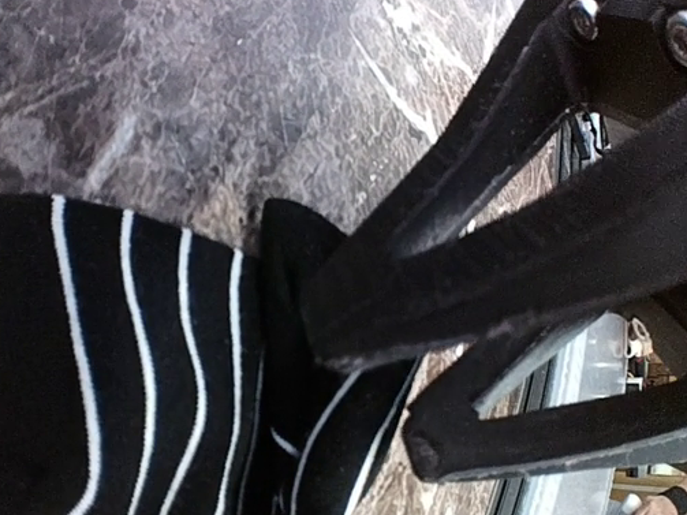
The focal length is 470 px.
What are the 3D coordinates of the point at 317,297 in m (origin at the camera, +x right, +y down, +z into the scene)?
(-0.004, 0.005, 0.064)

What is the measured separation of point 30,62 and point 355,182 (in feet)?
0.279

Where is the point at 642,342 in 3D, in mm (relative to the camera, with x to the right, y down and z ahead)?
(454, 119, 603)

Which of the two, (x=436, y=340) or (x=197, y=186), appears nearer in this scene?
(x=436, y=340)

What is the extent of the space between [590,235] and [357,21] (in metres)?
0.117

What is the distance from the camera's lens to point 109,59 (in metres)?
0.073

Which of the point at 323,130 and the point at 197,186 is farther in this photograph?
the point at 323,130

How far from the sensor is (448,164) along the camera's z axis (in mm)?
63

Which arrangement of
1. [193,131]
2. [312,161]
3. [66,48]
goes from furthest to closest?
[312,161]
[193,131]
[66,48]

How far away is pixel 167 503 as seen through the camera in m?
0.067

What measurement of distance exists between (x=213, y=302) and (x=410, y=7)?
0.469ft

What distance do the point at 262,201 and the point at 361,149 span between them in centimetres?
4.1

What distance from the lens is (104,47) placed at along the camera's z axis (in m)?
0.072

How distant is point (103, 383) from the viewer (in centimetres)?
6.2

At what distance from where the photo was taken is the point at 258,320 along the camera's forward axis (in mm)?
91

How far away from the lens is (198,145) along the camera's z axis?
0.087m

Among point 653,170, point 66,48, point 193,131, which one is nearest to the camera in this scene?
point 653,170

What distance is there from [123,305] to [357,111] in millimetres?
88

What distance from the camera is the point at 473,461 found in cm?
7.3

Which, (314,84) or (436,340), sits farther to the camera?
(314,84)

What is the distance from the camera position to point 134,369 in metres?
0.067

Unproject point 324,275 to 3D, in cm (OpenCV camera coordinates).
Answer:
(-0.3, 0.2, 6.5)

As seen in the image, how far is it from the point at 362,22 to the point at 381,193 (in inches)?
2.22
